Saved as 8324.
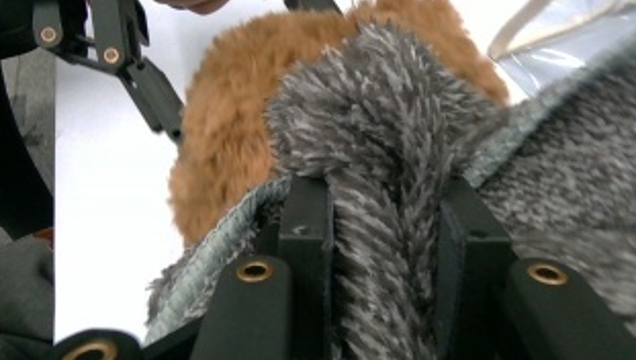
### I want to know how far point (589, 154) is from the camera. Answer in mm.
96

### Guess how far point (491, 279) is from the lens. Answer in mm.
73

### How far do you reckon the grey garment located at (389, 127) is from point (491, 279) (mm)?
34

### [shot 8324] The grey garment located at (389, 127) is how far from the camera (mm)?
89

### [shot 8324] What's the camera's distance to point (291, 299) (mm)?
64

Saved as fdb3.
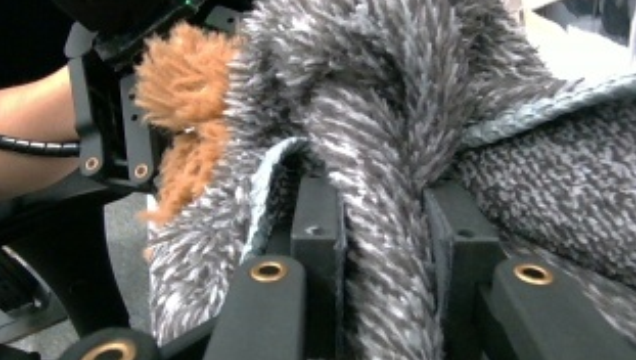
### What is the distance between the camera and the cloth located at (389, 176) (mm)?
82

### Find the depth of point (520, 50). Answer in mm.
95

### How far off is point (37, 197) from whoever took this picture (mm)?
463

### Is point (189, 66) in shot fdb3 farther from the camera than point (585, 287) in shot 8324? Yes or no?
yes

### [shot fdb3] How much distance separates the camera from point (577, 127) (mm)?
86

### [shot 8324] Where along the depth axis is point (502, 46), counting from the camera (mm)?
292

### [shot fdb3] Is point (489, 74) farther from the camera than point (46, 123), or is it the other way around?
point (46, 123)

